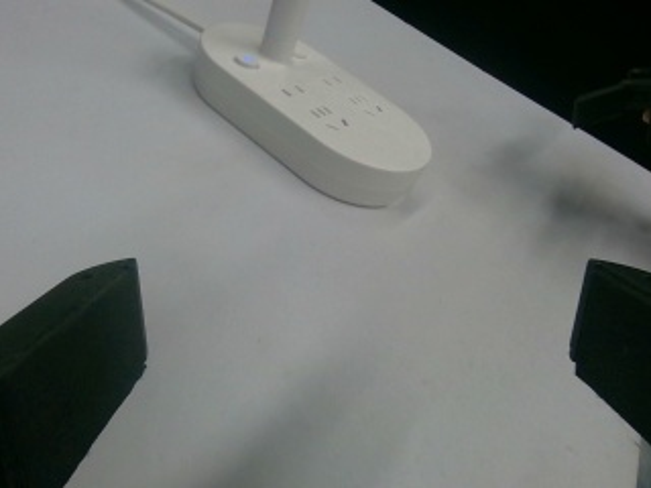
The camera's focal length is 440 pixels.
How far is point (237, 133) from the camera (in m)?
0.279
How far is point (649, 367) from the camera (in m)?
0.074
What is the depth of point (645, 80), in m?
0.327
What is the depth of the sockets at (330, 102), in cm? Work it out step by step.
Physical span ≈ 6.9 cm
Edge pixels: (281, 86), (382, 119)
Span in the image = √((382 - 281)² + (119 - 86)²) = 106 px
Distance = focal length × physical span / span in the image = 440 × 6.9 / 106 = 28.6 cm
